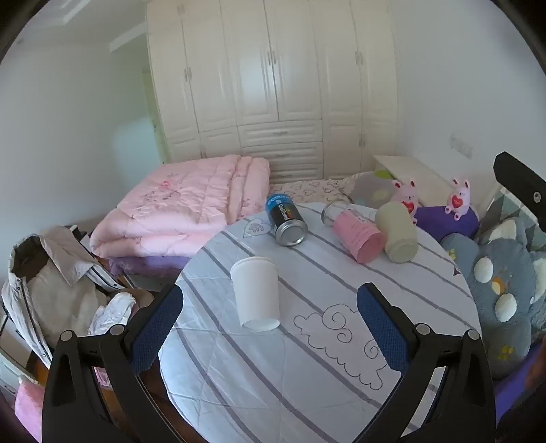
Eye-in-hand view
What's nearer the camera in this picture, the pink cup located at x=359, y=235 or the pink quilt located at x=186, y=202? Looks like the pink cup.
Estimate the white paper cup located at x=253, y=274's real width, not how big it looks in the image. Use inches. The white paper cup located at x=253, y=274: about 2.3 inches.
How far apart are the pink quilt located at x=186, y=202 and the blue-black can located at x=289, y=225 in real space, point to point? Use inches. Just about 29.3 inches.
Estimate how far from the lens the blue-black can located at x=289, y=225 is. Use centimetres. Around 37.4 centimetres.
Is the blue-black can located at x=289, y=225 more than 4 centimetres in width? yes
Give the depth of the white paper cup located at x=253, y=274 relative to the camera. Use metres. 0.280 metres.
